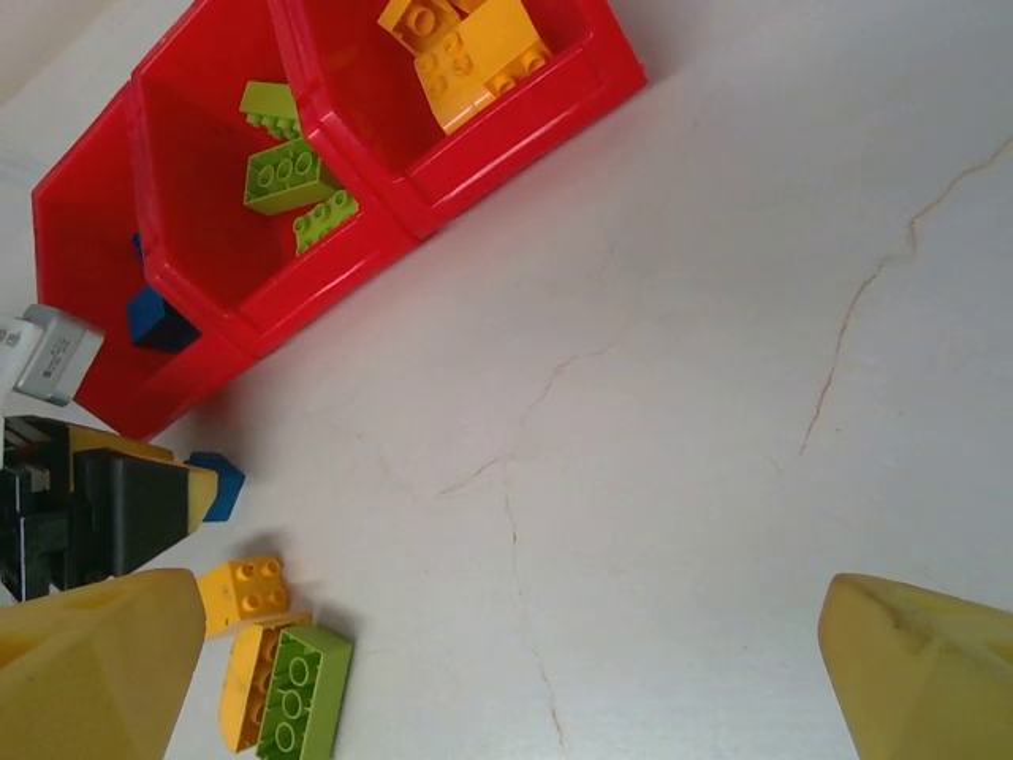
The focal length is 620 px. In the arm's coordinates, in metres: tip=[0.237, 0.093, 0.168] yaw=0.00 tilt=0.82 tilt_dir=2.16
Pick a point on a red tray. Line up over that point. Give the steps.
Red tray: at (531, 143)
Going straight down, the gripper lands at: (732, 542)
Offset right in the picture ≈ -0.066 m
Offset up in the picture ≈ 0.162 m
Picture right, in the arm's axes = (cos(yaw), sin(yaw)) = (cos(0.00), sin(0.00)) = (1.000, 0.000)
Picture up, in the arm's axes = (-sin(yaw), cos(yaw)) = (0.000, 1.000)
Move = offset right × picture right + offset up × picture up = -0.066 × (1.000, 0.000) + 0.162 × (0.000, 1.000) = (-0.066, 0.162) m
New position = tip + move = (0.237, 0.093) + (-0.066, 0.162) = (0.171, 0.255) m
Length of the move = √((-0.066)² + 0.162²) = 0.175 m
Lined up to begin with (within 0.02 m)? 0.175 ≥ 0.02, so no
